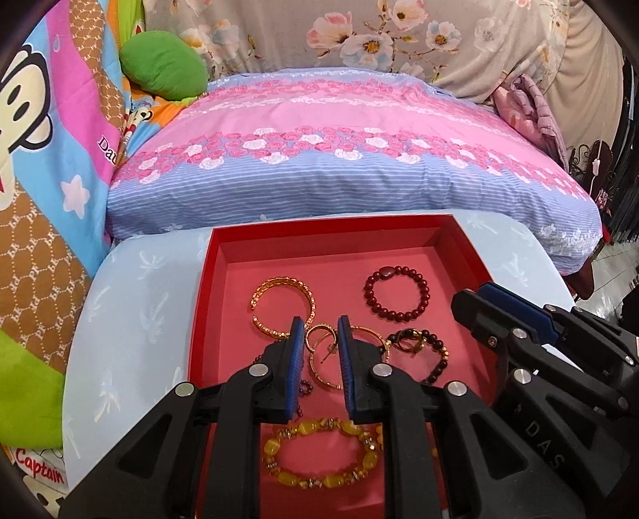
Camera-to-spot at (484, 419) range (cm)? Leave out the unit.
4.5
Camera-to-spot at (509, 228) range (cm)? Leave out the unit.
29.4
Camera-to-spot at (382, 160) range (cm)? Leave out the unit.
31.9
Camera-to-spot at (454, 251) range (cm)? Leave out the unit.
22.6
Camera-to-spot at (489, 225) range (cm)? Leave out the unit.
29.4
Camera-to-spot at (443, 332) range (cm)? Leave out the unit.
19.6
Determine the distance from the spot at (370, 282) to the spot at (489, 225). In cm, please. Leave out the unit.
22.2
